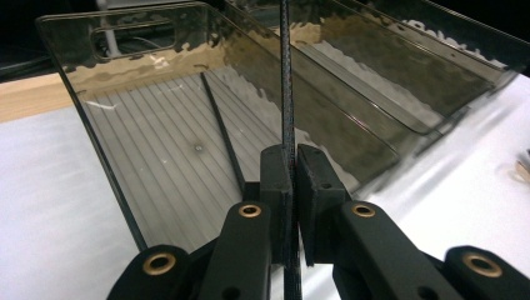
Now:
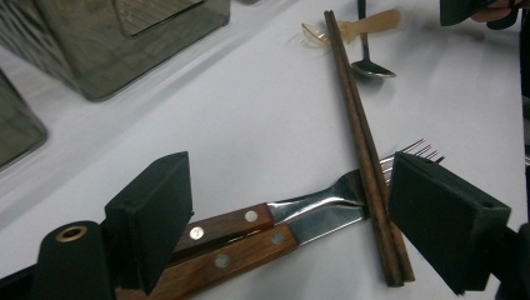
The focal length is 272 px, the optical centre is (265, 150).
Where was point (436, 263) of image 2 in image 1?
on the gripper
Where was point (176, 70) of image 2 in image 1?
[417, 178]
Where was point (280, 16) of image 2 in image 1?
[482, 142]
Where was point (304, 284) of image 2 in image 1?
out of view
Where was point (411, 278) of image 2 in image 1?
out of view
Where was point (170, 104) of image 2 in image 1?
[421, 208]
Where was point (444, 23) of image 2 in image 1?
out of view
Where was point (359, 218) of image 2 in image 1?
out of view
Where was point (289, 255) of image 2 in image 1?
out of view
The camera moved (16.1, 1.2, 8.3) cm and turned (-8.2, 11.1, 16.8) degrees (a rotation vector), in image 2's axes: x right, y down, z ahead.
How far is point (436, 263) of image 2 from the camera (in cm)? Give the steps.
Match in image 1: it moves with the camera, so can't triangulate
Depth by eye ~ 7.4 cm
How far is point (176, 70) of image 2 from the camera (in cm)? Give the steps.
Match in image 1: (417, 178)
Lens distortion: small
Corrected for the turn = (417, 178) rotated by (8.2, -11.1, -16.8) degrees = (351, 104)
Disparity in x = 351 - 176 = 175 px
Pixels from centre = 351 - 265 = 86 px
Depth = (focal length * move right - pixels from centre * move ahead) / disparity = (272 * 16.1 - 86 * 8.3) / 175 = (4379.2 - 713.8) / 175 = 3665.4 / 175 = 20.9 cm
